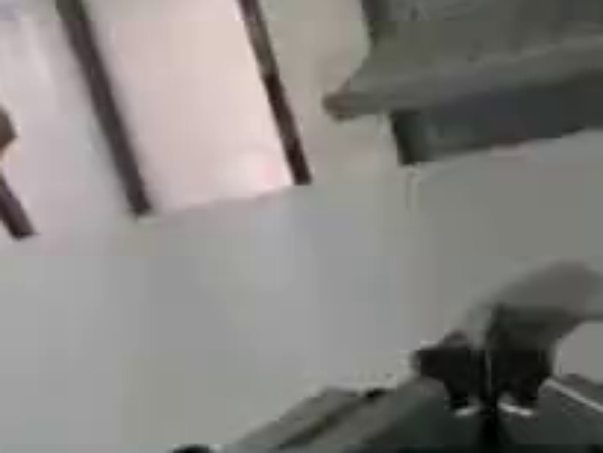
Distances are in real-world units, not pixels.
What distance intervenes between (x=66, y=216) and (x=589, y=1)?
134.4 cm

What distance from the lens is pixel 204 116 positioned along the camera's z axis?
202.8cm

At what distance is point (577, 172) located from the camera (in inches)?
22.07

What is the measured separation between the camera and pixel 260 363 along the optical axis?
0.466 meters

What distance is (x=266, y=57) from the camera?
3.762ft

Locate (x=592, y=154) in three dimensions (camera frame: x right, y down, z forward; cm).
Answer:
(18.0, -4.4, 58.1)

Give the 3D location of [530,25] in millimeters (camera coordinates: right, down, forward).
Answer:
(307, -269, 1261)

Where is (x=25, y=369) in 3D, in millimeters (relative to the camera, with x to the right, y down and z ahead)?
(-143, 74, 552)

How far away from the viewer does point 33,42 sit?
6.912ft

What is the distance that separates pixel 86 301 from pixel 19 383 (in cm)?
9.3

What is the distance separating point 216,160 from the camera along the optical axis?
6.741 ft

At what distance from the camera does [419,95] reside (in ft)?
3.911

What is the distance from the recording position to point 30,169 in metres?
2.231

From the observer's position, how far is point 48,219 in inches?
88.89
